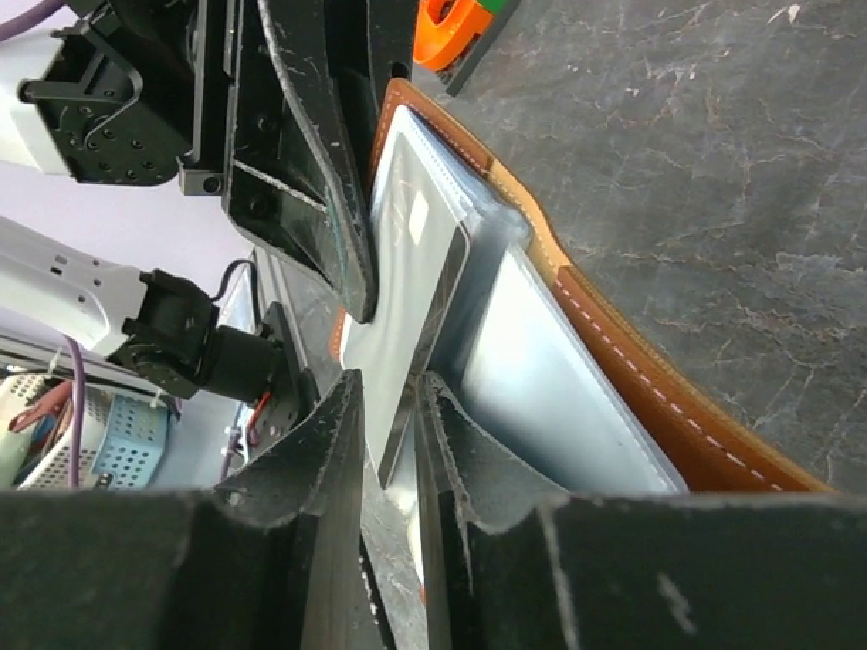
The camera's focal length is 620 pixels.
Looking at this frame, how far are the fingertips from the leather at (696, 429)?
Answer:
7.3 cm, roughly.
